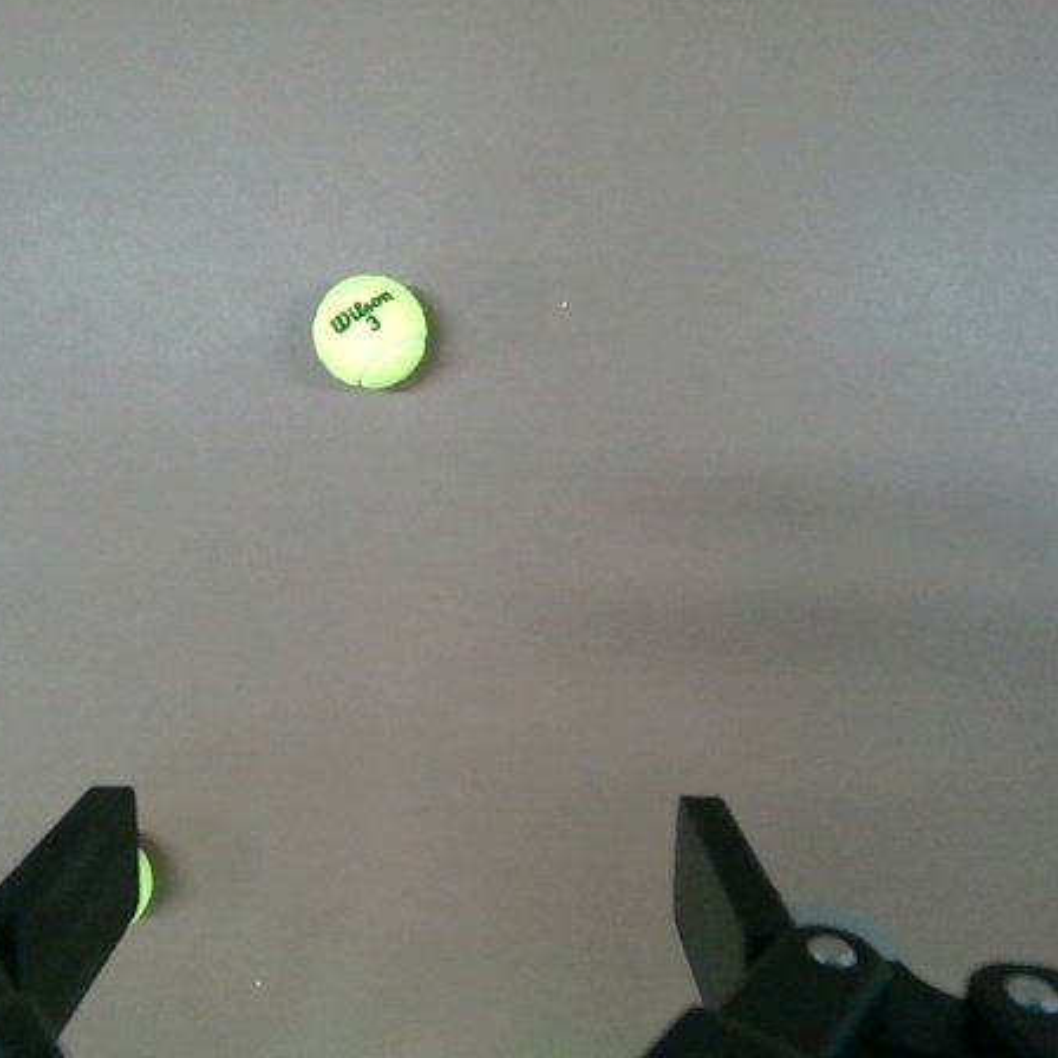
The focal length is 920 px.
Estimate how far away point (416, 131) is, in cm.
57.7
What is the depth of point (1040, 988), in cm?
9.3
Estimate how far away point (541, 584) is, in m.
0.615
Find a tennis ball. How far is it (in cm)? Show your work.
Location: (371, 324)
Endpoints: (315, 320), (424, 342)
Apparent size = √((424 - 315)² + (342 - 320)²) = 111 px
Real size ≈ 6.6 cm
Depth = focal length × real size / apparent size = 920 × 6.6 / 111 = 54.7 cm
